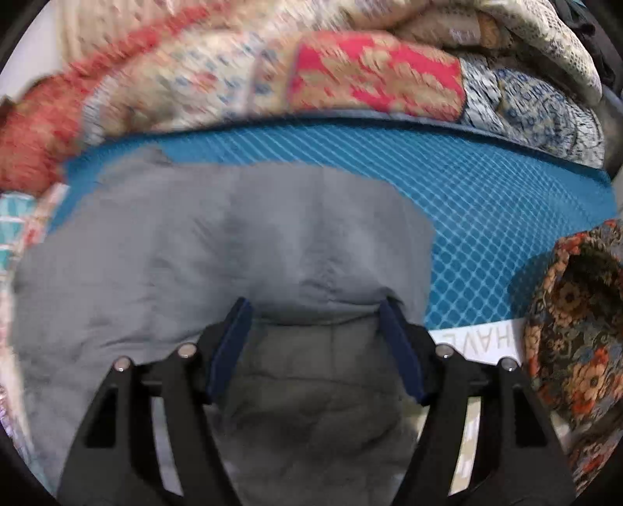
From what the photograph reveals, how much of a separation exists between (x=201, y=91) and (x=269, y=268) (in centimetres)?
30.1

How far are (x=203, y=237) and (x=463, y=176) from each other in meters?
0.257

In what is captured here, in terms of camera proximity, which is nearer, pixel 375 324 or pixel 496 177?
pixel 375 324

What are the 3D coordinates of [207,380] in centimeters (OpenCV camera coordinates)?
(-3.5, 4.4, 6.3)

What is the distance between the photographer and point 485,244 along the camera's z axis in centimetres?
17.5

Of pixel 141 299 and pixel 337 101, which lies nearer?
pixel 141 299

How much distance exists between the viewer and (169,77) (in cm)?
24.2

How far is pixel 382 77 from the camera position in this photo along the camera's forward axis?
0.226 metres

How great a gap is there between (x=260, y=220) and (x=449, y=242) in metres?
0.154

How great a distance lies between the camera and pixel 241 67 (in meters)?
0.239

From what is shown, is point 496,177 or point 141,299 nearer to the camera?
point 141,299

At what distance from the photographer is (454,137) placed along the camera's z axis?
0.249 metres

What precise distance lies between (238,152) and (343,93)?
0.147 m

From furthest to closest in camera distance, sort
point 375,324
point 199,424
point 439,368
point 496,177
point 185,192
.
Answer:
point 496,177 → point 185,192 → point 375,324 → point 439,368 → point 199,424

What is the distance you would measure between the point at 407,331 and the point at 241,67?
338 millimetres

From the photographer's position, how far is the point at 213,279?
0.448ft

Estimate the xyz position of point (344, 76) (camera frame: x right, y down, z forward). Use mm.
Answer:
(37, -205, 234)

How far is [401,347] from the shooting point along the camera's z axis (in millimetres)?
84

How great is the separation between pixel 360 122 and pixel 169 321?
0.294 m

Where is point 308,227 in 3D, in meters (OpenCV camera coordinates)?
(-0.003, -0.011, 0.136)

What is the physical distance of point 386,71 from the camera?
0.219 meters

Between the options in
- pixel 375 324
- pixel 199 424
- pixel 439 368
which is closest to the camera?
pixel 199 424

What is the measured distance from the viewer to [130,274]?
0.137 meters
